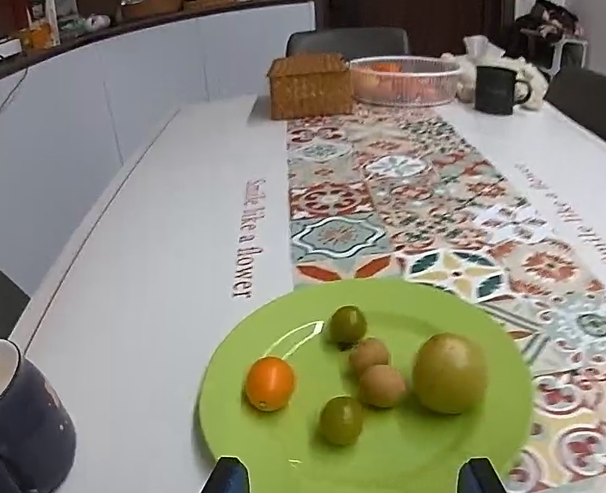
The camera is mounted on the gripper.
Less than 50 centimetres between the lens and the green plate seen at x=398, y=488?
yes
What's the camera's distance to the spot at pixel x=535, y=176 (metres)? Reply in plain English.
The spot at pixel x=535, y=176 lies at roughly 0.614 metres from the camera.
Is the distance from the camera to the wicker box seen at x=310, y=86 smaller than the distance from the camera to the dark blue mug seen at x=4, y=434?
no
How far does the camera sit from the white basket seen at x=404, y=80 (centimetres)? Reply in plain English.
The depth of the white basket seen at x=404, y=80 is 92.5 centimetres.
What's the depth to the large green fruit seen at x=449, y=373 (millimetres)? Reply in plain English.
The range from the camera to the large green fruit seen at x=449, y=373 is 264 millimetres.
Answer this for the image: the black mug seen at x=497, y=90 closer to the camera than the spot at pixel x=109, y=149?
yes
